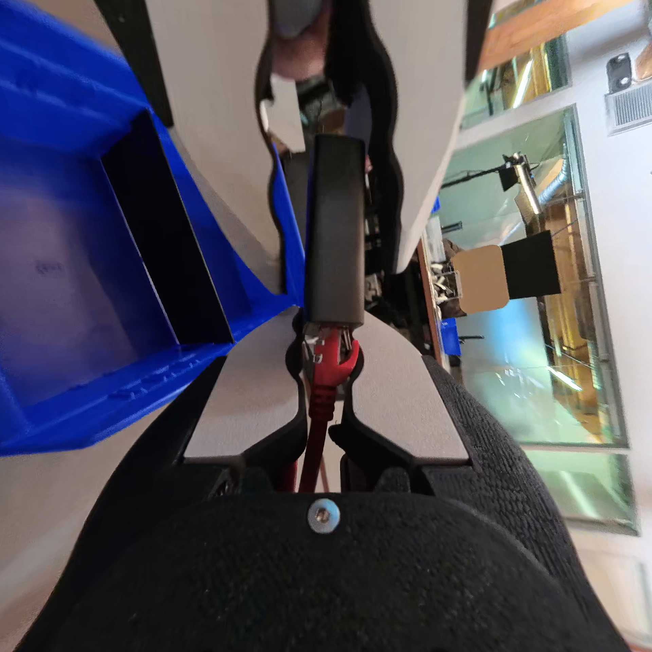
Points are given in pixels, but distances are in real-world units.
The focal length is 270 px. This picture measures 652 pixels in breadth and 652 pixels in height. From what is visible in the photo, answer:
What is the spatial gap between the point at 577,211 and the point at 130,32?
14.113 ft

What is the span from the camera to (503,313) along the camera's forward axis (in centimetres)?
339.7

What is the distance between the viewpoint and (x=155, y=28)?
6.1 centimetres

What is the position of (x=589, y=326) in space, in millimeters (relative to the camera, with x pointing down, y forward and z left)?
(2, 3120, -3003)

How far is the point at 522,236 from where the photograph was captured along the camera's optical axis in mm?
3252

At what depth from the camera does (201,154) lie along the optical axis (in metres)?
0.073

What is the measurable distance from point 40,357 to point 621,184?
4.374 meters

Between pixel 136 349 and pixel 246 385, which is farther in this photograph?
pixel 136 349

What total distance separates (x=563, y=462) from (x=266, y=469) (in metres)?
4.634

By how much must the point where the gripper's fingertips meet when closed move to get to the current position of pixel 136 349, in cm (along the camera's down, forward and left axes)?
(3.0, 10.9, 17.5)

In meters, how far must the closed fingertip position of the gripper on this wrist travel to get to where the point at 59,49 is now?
0.212

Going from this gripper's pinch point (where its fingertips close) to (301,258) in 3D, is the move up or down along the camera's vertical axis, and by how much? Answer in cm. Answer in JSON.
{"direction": "up", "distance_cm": 8.0}

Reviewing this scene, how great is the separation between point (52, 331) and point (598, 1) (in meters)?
3.362

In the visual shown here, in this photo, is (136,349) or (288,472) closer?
(288,472)

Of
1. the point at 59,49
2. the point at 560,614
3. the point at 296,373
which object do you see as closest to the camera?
the point at 560,614

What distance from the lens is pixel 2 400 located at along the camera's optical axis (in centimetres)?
14.4

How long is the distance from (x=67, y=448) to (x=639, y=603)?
5.467m

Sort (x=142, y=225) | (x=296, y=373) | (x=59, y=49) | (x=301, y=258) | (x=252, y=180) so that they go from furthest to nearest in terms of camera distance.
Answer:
1. (x=301, y=258)
2. (x=142, y=225)
3. (x=59, y=49)
4. (x=296, y=373)
5. (x=252, y=180)

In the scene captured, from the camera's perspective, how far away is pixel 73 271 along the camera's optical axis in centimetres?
21.9

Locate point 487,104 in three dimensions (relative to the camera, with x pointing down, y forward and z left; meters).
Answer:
(-2.867, 3.539, -2.089)

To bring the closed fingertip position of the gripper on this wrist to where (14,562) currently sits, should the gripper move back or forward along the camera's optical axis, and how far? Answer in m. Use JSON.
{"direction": "forward", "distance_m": 0.027}

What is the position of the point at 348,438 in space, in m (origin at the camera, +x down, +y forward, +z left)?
(0.031, 0.075, -0.006)

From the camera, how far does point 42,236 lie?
205mm

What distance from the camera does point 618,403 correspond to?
116.65 inches

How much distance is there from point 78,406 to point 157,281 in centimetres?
13.6

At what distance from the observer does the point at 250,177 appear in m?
0.077

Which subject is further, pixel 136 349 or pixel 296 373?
pixel 136 349
